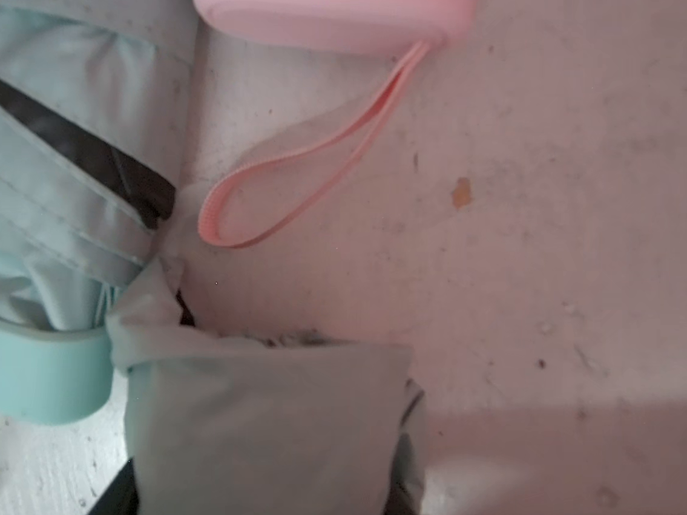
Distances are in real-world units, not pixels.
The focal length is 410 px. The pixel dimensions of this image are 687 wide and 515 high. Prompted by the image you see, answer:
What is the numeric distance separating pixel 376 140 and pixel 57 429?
131 millimetres

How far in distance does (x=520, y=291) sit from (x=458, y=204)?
25mm

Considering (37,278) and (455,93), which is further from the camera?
(455,93)

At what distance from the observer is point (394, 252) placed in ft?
0.359

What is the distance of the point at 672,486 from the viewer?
0.114 metres

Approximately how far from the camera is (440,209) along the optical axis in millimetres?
108

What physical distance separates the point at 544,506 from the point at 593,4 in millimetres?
110

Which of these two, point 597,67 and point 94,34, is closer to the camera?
point 94,34

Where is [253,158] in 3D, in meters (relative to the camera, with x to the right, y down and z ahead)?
(-0.024, -0.025, 0.106)

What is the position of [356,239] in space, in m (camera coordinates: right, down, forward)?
(0.002, -0.004, 0.109)

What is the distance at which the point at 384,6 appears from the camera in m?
0.076

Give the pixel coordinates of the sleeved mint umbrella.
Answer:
(258,449)

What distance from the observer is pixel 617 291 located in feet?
0.363

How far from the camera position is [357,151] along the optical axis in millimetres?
95

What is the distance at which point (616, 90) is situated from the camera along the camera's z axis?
0.104 meters

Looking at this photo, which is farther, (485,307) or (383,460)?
(485,307)

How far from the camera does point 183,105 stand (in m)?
0.094

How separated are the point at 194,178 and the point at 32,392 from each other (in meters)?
0.066
